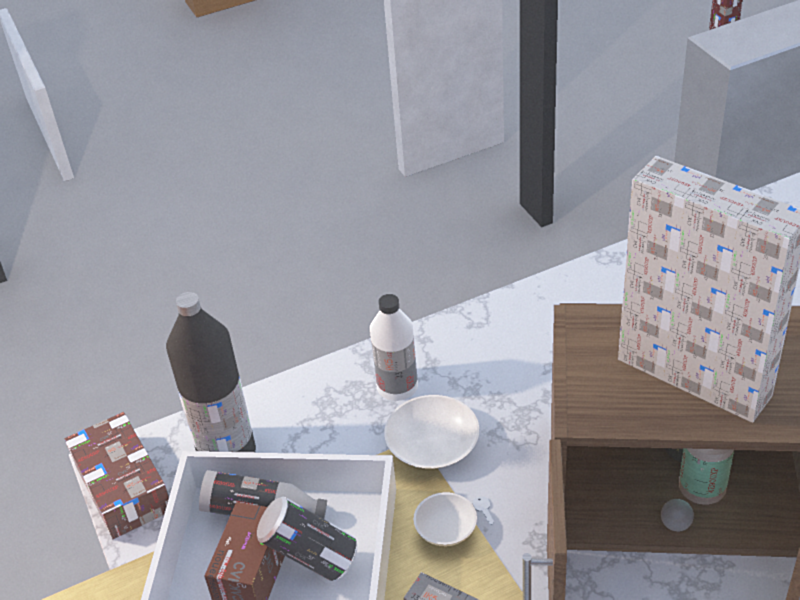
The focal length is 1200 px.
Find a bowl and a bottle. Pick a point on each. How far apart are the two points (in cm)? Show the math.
Bowl: pixel (445, 519), depth: about 166.9 cm
Bottle: pixel (250, 492), depth: about 164.9 cm
Difference across the image: about 27.2 cm
Depth difference = 166.9 - 164.9 = 2.0 cm
Straight-line distance = sqrt(difference across the image^2 + depth difference^2) = sqrt(27.2^2 + 2.0^2) = 27.3 cm
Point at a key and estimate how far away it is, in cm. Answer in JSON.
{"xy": [483, 507], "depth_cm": 168.2}
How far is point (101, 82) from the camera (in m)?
4.283
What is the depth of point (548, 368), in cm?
187.1
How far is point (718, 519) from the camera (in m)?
1.625
